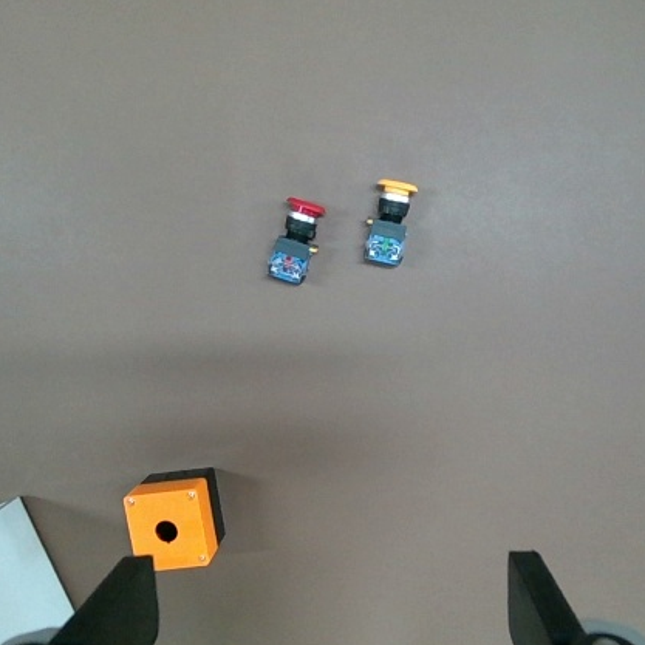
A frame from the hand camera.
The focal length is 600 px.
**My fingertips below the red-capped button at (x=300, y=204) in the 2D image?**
Yes.

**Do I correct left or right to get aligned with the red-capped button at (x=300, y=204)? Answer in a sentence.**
The red-capped button at (x=300, y=204) lies to the gripper's left.

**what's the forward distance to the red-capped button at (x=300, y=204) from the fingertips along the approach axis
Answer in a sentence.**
The approach-axis offset between the TCP and the red-capped button at (x=300, y=204) is 0.416m.

